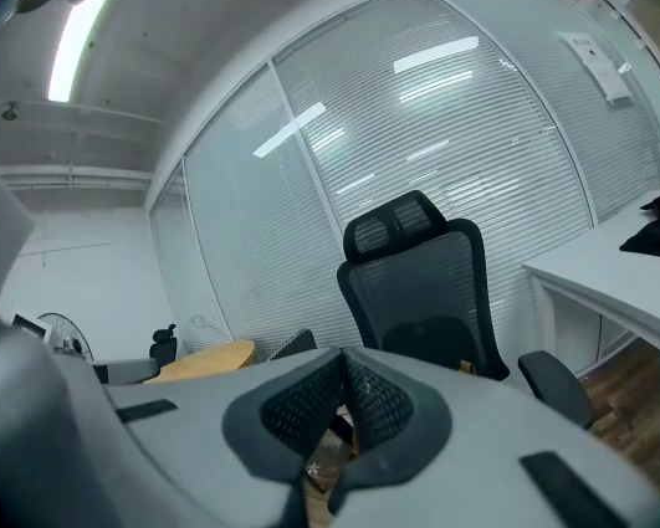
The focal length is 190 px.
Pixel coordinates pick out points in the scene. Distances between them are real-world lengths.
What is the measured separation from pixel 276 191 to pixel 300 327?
73.8 centimetres

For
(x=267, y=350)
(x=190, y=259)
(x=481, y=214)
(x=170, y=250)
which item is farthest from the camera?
(x=170, y=250)

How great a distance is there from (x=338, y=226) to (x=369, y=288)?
1.007 feet

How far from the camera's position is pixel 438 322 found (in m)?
0.530

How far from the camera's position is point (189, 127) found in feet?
3.957

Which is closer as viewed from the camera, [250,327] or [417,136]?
[417,136]

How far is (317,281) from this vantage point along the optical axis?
0.914 metres

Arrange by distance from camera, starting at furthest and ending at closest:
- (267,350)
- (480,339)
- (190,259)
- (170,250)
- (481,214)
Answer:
(170,250) → (190,259) → (267,350) → (481,214) → (480,339)

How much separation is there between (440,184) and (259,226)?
91.8 cm

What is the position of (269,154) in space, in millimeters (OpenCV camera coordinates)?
(-340, -593, 913)

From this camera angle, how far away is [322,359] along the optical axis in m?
0.098

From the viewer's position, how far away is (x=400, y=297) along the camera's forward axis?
60.7cm

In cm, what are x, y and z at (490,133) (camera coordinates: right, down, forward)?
(60.0, -48.7, 47.1)

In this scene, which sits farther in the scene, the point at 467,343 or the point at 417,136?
the point at 417,136

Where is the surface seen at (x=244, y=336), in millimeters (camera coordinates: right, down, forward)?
(-607, 512, 1241)

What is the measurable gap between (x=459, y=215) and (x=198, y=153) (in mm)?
1800

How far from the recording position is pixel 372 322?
2.153 feet

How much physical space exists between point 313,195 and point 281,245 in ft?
1.021

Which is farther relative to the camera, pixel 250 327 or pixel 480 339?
pixel 250 327

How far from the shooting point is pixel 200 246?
1.304 m

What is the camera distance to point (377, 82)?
0.606m

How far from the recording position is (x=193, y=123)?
1177 millimetres

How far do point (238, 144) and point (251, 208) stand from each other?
1.477ft
